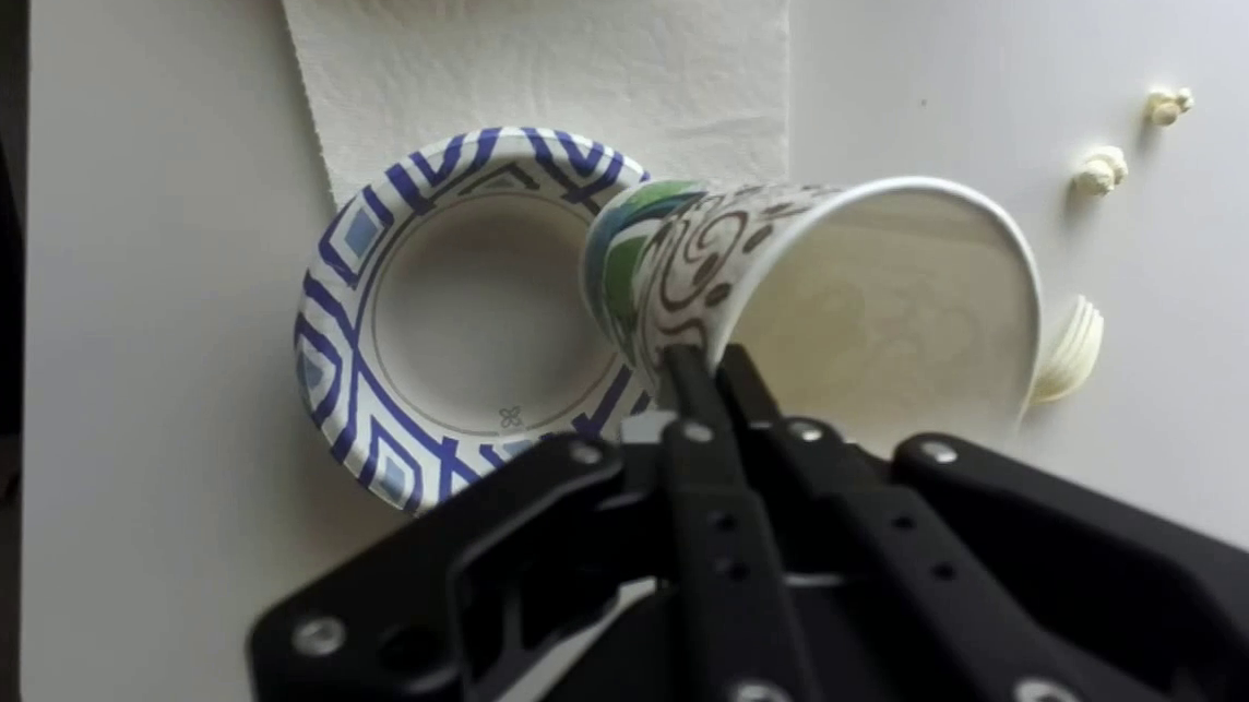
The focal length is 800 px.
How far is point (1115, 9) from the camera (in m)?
0.352
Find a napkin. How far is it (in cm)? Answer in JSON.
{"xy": [591, 26], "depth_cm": 28.7}
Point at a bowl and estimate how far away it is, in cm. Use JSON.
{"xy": [460, 365], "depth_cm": 31.3}
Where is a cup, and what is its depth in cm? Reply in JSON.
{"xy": [868, 283], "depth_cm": 20.3}
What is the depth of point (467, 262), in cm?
30.2
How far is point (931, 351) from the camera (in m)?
0.202
